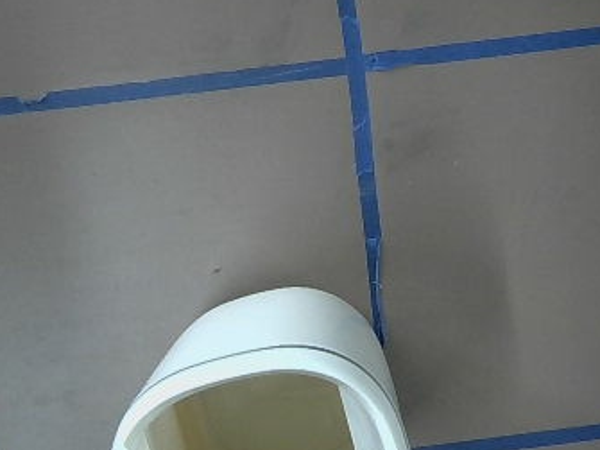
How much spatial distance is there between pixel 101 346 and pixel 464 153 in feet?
0.791

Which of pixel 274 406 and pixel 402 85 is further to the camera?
pixel 274 406

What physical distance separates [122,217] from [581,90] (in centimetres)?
27.3

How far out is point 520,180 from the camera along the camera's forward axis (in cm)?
47.1

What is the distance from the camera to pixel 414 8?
452 millimetres

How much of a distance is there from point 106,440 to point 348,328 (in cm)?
17.4

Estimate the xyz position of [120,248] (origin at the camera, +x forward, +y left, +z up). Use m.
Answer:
(0.491, 0.103, -0.013)

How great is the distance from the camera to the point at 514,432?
505mm

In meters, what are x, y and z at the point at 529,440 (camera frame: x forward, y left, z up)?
(0.506, -0.140, -0.132)

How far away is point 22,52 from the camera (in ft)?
1.536

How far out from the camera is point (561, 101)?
0.460 metres

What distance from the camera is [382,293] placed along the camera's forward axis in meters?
0.490

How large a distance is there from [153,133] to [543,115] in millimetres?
223

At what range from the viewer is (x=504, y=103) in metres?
0.462

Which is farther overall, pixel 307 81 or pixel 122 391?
pixel 122 391

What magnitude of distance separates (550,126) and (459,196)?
0.066 m

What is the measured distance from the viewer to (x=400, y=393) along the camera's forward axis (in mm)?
502

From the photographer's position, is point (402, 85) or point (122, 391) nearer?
point (402, 85)

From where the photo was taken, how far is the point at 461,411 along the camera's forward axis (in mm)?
504

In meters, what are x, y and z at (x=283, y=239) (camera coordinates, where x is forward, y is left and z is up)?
(0.486, 0.009, -0.008)

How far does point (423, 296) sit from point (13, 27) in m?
0.277
